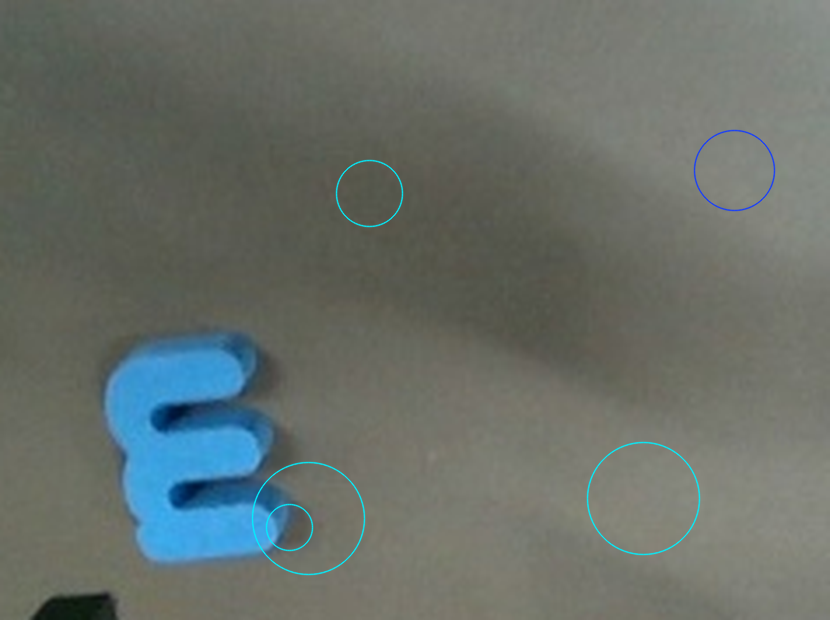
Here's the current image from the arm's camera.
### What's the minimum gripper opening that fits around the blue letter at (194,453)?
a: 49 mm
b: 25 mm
b: 25 mm

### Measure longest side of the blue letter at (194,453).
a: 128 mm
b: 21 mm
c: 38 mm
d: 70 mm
c: 38 mm

